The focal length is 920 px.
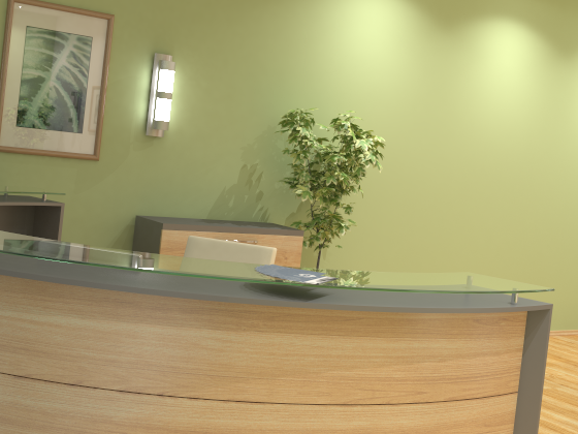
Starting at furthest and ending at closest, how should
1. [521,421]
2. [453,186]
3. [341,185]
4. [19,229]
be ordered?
[453,186] → [341,185] → [19,229] → [521,421]

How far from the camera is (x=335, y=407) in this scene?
10.1 feet

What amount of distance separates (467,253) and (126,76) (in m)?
3.58

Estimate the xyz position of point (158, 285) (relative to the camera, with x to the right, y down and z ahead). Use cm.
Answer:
(-41, 22, 298)

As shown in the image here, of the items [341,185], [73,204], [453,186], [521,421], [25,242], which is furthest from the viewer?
[453,186]

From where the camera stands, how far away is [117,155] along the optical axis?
6444mm

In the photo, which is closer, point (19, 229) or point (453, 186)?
point (19, 229)

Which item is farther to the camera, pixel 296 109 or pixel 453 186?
pixel 453 186

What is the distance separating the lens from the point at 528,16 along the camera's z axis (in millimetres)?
8368

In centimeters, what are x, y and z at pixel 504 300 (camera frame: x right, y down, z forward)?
(82, 32, 345)

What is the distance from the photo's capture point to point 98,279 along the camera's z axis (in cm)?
298

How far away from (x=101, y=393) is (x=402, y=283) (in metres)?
1.05

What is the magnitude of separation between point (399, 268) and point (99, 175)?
281 cm

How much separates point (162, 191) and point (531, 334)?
3713mm

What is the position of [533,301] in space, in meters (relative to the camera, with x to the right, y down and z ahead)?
(0.95, 0.33, 3.50)

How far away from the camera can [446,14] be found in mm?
7845

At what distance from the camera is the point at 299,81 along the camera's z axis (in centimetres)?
714

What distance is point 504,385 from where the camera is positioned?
11.2 ft

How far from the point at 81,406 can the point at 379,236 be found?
195 inches

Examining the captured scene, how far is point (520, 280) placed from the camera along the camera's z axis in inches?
343

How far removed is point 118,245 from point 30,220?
31.8 inches

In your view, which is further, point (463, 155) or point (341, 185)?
point (463, 155)

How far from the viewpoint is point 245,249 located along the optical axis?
4738 millimetres
